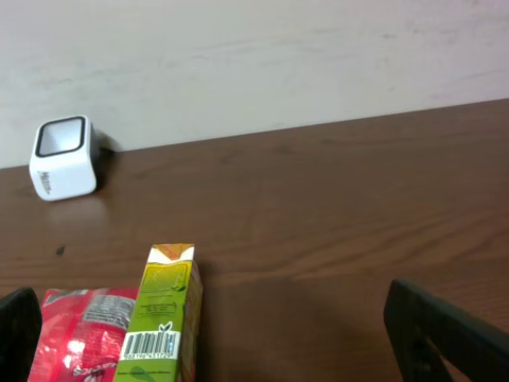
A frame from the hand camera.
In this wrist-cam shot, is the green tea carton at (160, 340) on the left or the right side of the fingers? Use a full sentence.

Relative to the gripper, the green tea carton at (160, 340) is on the left.

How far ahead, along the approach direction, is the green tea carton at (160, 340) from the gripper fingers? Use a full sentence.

Ignoring sideways offset, the green tea carton at (160, 340) is ahead of the fingertips along the gripper's pointing direction by 8.4 cm.

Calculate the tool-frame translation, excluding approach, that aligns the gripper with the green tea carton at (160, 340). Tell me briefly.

Go 2.8 cm to the left and 10.3 cm down.

